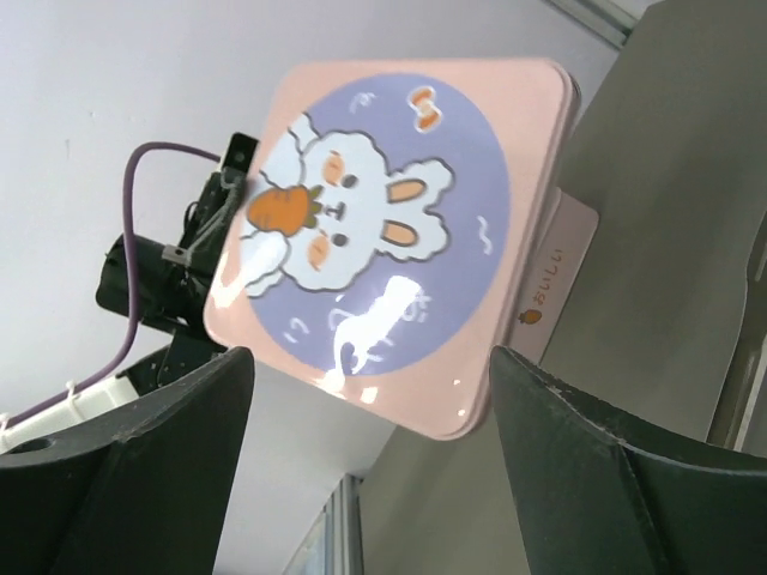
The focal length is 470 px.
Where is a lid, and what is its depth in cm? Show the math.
Location: (384, 228)
Edge pixels: (334, 393), (432, 61)
Size in the image = √((432 − 334)² + (393 − 61)²) = 346 px
Real size ≈ 17.8 cm
Depth = focal length × real size ÷ size in the image = 470 × 17.8 ÷ 346 = 24.2 cm
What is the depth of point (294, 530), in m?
0.794
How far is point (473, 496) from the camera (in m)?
0.421
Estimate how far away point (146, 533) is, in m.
0.080
